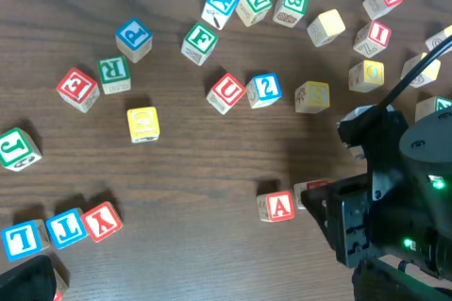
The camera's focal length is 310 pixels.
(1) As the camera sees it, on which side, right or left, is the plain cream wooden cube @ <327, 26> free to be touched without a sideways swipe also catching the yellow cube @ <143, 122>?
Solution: right
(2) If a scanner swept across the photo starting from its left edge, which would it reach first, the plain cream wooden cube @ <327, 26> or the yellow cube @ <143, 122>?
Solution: the yellow cube
